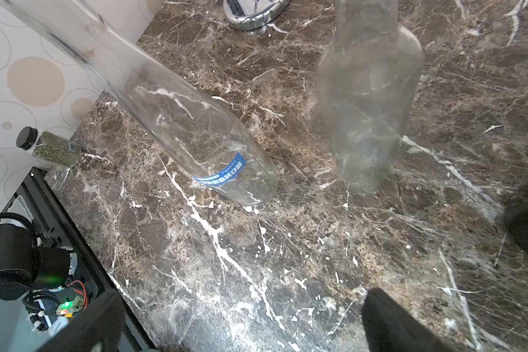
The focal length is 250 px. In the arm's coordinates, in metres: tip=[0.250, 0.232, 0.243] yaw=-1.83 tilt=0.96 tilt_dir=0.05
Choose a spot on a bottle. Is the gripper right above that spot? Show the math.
Bottle: pixel (370, 64)
Where the gripper would land: (326, 292)
Error right in the picture ≈ 0.063 m
Error up in the picture ≈ 0.109 m
Picture right, in the arm's axes = (cos(yaw), sin(yaw)) = (cos(-1.83), sin(-1.83)) = (-0.256, -0.967)
Picture up, in the arm's axes = (-sin(yaw), cos(yaw)) = (0.967, -0.256)
Move = error right × picture right + error up × picture up = 0.063 × (-0.256, -0.967) + 0.109 × (0.967, -0.256) = (0.089, -0.089) m
Target = tip + move = (0.250, 0.232) + (0.089, -0.089) = (0.339, 0.143) m
Distance to move = √(0.089² + (-0.089)²) = 0.126 m
Lined up (within 0.02 m)? 0.126 ≥ 0.02, so no
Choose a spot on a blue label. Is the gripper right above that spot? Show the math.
Blue label: pixel (232, 169)
Where the gripper would land: (326, 292)
Error right in the picture ≈ -0.058 m
Error up in the picture ≈ 0.102 m
Picture right, in the arm's axes = (cos(yaw), sin(yaw)) = (cos(-1.83), sin(-1.83)) = (-0.256, -0.967)
Picture up, in the arm's axes = (-sin(yaw), cos(yaw)) = (0.967, -0.256)
Move = error right × picture right + error up × picture up = -0.058 × (-0.256, -0.967) + 0.102 × (0.967, -0.256) = (0.113, 0.030) m
Target = tip + move = (0.250, 0.232) + (0.113, 0.030) = (0.363, 0.262) m
Distance to move = √(0.113² + 0.030²) = 0.117 m
Lined up (within 0.02 m)? 0.117 ≥ 0.02, so no
